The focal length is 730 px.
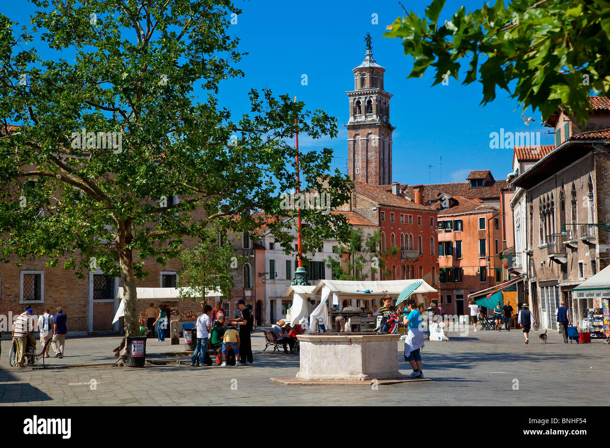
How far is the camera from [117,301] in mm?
45938

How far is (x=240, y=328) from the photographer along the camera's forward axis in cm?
1973

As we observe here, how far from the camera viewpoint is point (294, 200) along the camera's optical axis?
20.9 m

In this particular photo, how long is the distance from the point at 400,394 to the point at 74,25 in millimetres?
14530

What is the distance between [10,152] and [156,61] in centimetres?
450

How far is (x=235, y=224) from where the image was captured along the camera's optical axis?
2223 cm

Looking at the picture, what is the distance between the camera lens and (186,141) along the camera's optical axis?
19844 millimetres

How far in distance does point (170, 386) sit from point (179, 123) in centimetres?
843

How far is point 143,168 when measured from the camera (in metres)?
18.2

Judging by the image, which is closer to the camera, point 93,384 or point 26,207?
point 93,384

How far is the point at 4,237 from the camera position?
4047 centimetres

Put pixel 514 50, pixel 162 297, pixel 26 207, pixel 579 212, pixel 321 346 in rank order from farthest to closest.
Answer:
1. pixel 162 297
2. pixel 579 212
3. pixel 26 207
4. pixel 321 346
5. pixel 514 50

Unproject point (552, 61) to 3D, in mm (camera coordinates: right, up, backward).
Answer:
(1612, 1060, -4723)

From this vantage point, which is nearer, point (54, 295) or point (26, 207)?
point (26, 207)

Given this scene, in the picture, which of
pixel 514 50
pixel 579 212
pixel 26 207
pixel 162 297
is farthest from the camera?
pixel 162 297

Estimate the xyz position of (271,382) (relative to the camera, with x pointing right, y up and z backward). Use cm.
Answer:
(-69, -325, -1491)

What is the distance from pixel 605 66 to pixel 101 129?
51.2 feet

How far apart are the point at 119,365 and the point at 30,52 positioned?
9.00 m

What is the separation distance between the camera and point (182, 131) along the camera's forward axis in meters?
20.0

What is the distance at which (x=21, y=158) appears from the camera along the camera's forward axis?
19.1m

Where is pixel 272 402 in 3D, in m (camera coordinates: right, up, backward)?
(-0.51, -2.81, -11.41)

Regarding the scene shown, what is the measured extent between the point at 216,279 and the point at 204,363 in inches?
1010

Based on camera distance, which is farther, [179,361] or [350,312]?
[350,312]
